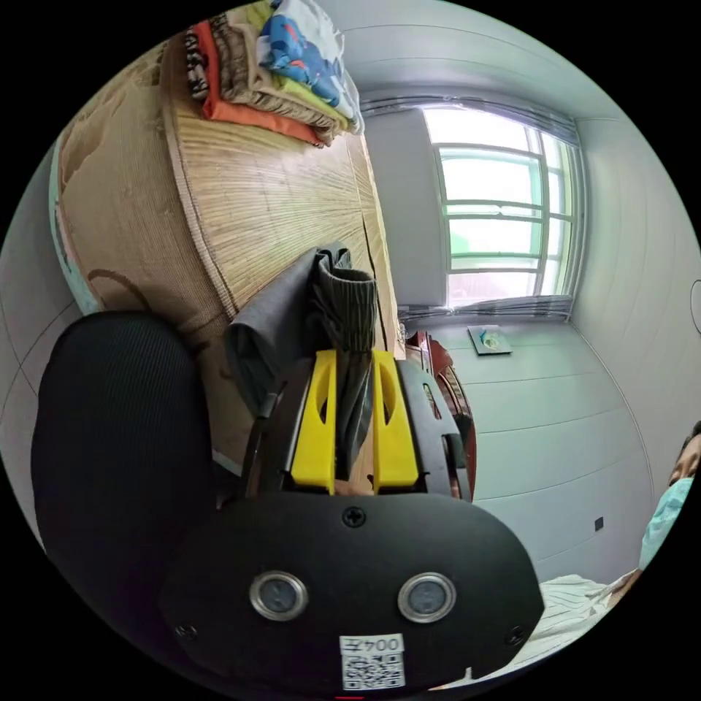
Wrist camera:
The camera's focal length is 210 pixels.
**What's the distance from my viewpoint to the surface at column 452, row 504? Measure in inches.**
About 1.8 inches.

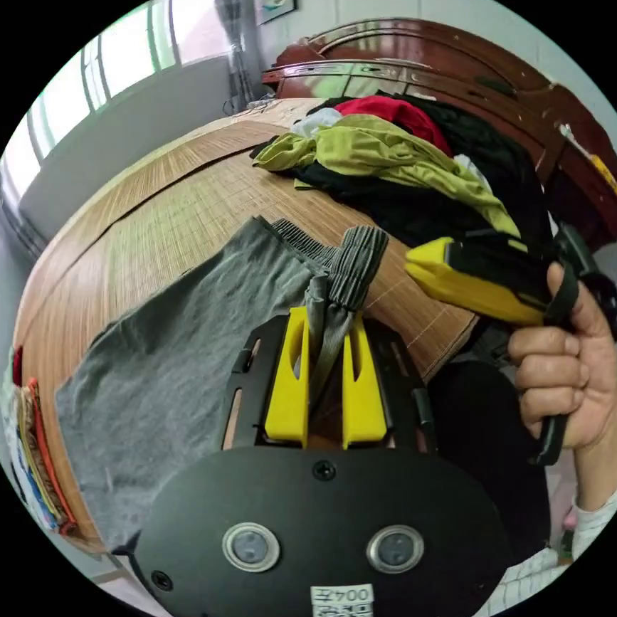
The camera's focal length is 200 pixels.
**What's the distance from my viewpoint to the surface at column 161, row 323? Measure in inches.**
About 9.6 inches.

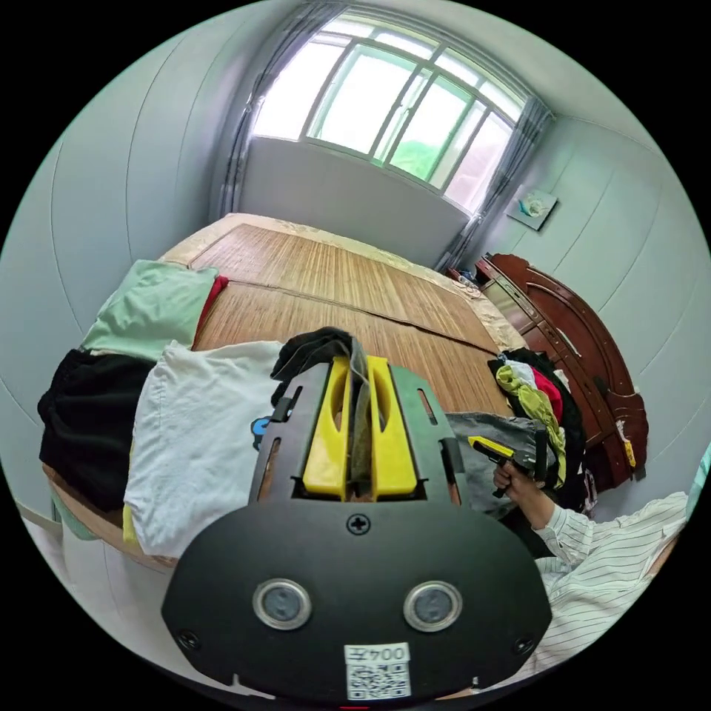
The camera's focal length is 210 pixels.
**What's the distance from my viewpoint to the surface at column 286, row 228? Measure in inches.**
About 49.4 inches.

